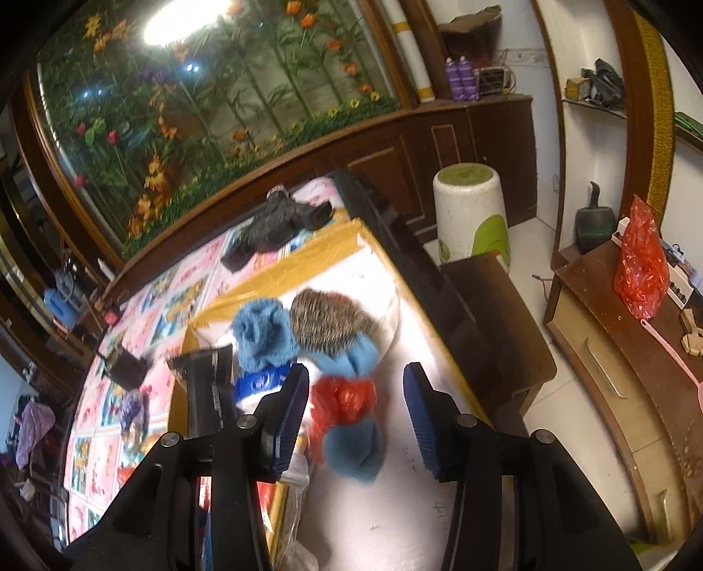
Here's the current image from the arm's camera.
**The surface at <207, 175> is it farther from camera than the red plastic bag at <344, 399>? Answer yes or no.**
yes

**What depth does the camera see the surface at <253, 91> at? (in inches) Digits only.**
34.0

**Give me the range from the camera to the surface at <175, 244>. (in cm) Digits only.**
111.0

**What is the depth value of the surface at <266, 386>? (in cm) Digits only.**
18.5

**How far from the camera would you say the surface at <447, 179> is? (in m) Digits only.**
0.905

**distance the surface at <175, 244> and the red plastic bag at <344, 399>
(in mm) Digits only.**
1358

